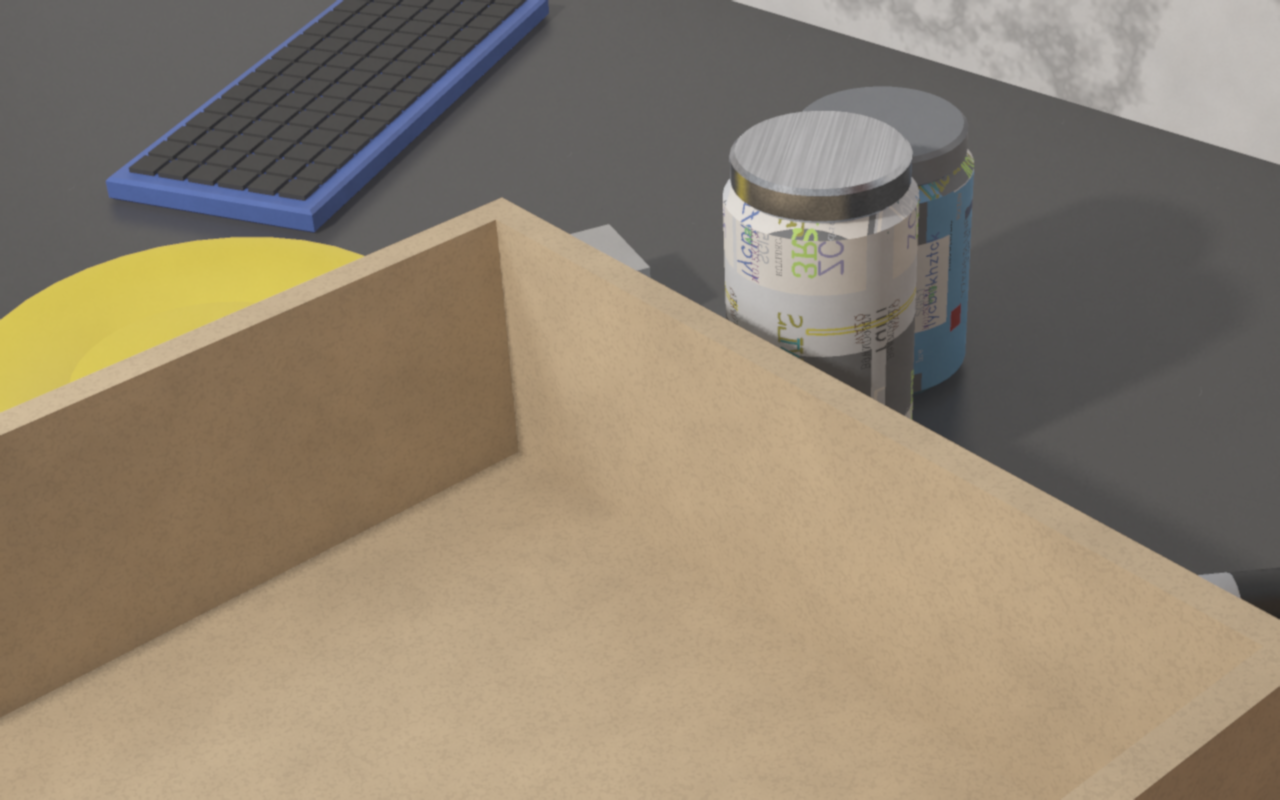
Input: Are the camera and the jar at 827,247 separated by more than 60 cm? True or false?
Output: True
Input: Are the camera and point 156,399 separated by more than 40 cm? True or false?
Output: True
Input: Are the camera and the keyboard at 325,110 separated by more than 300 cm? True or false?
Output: False
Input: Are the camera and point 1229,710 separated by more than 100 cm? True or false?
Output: False
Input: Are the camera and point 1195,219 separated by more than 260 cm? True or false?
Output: False
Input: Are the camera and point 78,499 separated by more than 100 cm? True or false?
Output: False
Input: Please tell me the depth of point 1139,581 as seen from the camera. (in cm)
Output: 64
